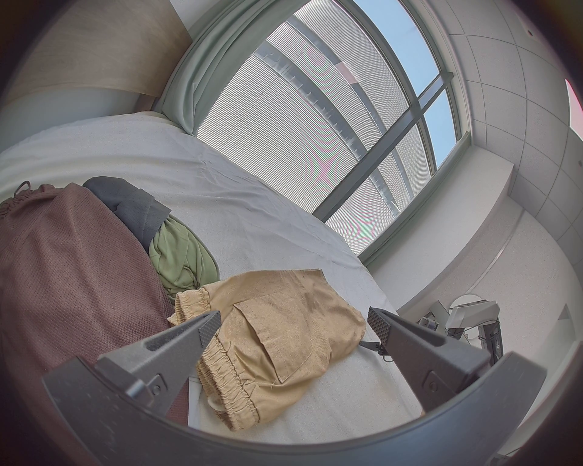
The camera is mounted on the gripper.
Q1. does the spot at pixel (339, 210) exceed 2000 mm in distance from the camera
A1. no

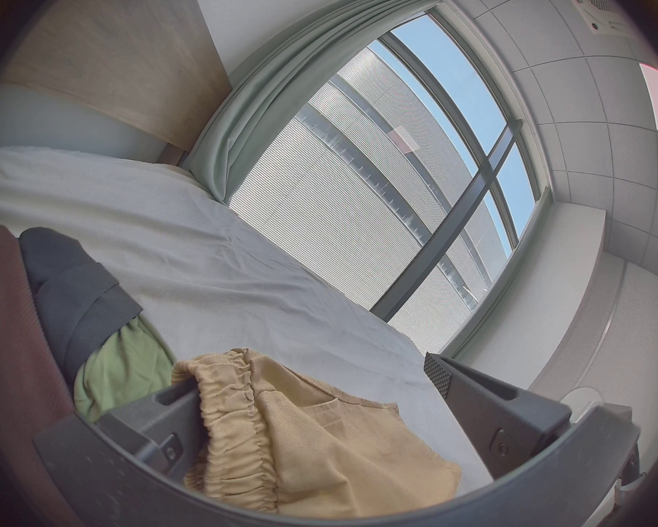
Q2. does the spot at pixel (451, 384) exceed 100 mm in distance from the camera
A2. no

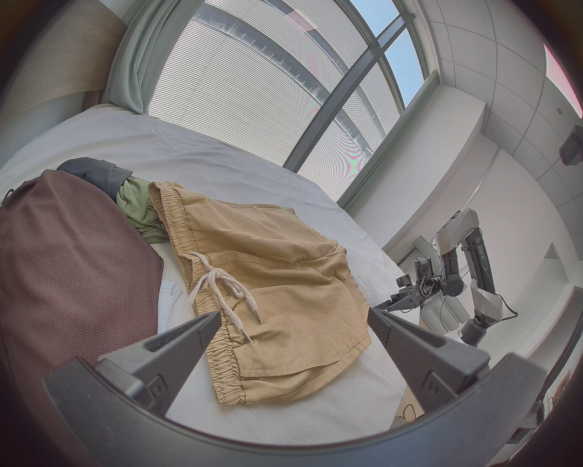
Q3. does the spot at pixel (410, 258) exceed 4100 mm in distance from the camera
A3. no

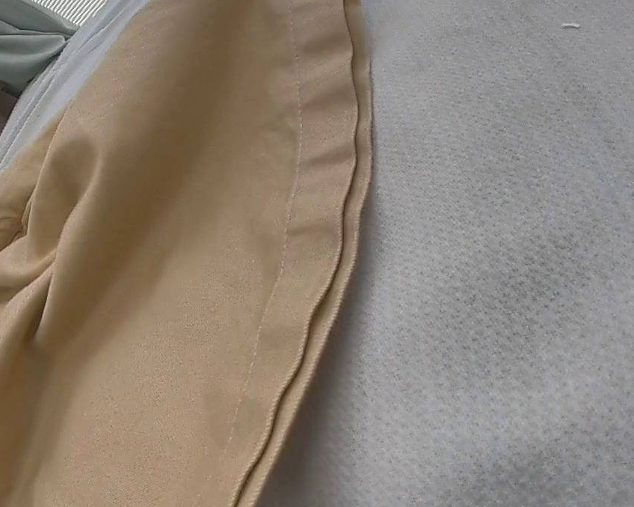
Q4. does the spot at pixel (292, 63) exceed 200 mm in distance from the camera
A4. no

